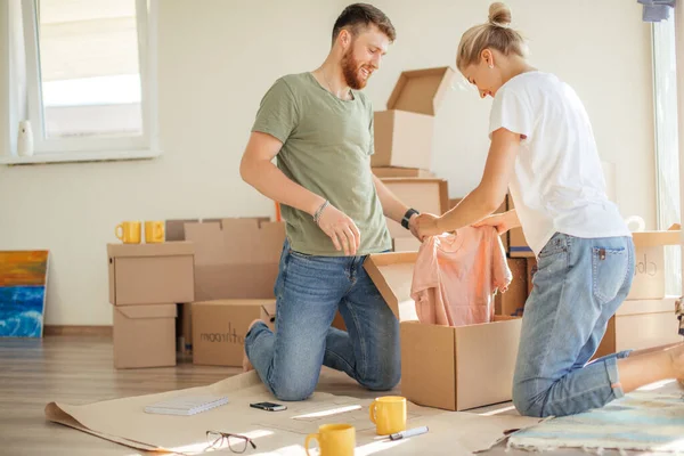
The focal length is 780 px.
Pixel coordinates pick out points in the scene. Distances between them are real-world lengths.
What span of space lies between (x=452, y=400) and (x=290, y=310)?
0.53m

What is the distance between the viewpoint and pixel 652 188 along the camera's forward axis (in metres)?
3.45

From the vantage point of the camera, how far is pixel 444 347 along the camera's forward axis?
215 centimetres

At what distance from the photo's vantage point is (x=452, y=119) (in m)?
3.77

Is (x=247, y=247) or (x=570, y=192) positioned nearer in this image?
(x=570, y=192)

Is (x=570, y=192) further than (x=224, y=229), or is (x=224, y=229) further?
(x=224, y=229)

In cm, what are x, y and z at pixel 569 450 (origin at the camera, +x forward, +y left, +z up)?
(171, -50, -49)

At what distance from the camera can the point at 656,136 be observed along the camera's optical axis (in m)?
3.45

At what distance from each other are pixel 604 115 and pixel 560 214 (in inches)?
71.6

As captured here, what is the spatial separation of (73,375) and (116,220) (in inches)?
55.2

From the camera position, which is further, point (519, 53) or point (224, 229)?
point (224, 229)

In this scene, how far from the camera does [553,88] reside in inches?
76.0

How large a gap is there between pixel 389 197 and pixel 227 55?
188 centimetres

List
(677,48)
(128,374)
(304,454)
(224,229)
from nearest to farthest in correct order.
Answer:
(304,454), (677,48), (128,374), (224,229)

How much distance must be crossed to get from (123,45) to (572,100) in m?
3.03

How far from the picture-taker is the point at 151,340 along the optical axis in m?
3.21

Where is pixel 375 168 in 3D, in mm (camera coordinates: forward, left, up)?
(3301, -142, 252)

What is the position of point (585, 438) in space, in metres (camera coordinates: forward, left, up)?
(1.76, -0.55, -0.47)

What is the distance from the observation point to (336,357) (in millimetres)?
2541

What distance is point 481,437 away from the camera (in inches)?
72.6

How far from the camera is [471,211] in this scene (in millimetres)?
2029

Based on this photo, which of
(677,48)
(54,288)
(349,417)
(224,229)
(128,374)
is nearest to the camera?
(349,417)

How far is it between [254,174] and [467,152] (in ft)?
5.75
